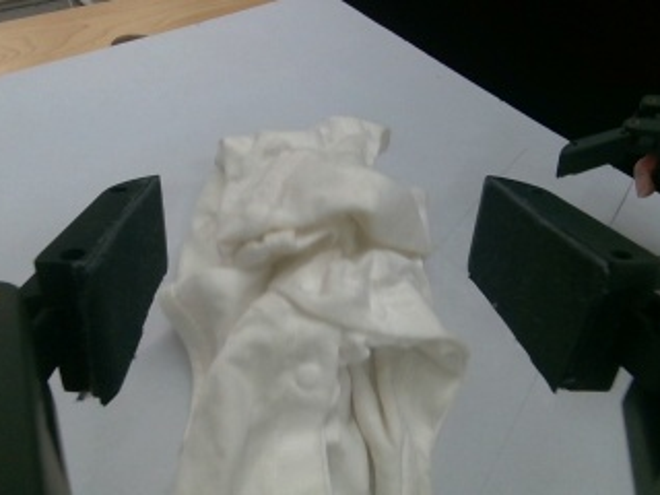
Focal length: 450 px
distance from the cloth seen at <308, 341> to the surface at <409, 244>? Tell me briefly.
approx 7.5 cm
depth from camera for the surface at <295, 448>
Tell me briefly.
Estimated at 16.7 cm.
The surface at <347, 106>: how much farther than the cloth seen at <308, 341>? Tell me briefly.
Something like 22.2 cm.
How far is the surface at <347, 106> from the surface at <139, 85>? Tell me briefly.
Looks like 17.2 cm.
